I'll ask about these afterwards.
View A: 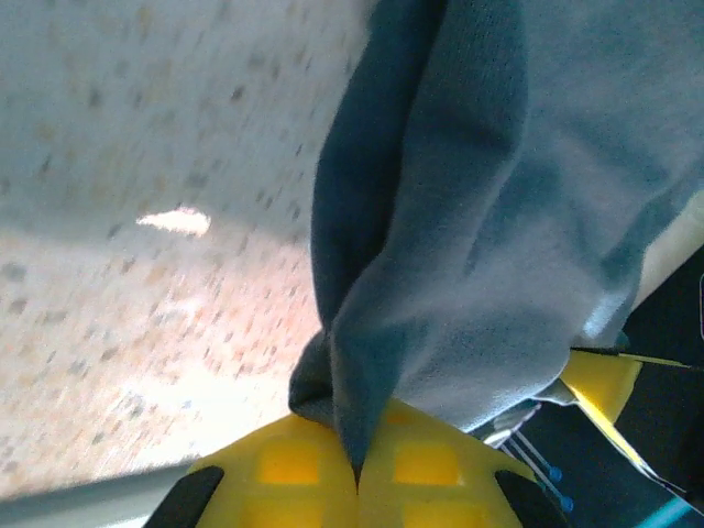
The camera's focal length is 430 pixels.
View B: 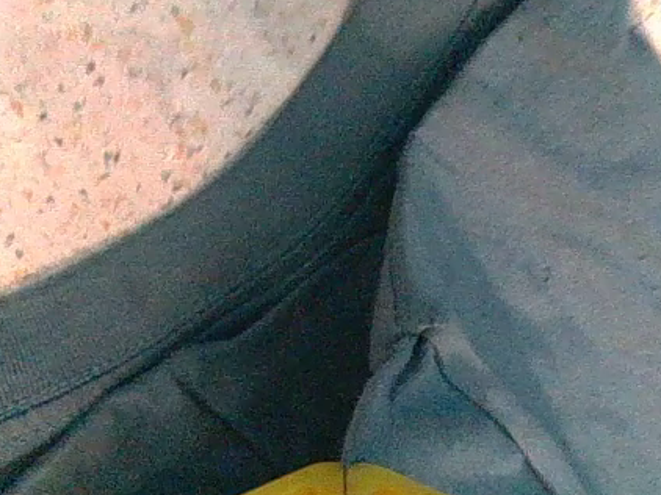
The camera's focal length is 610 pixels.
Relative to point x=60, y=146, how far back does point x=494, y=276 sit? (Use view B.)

My estimate is 4.5 cm.

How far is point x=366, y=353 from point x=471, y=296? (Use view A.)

My estimate is 7.1 cm.

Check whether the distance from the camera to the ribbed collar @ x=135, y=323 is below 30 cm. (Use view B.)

yep

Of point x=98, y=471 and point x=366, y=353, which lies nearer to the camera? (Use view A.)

Point x=366, y=353 is the nearer one.

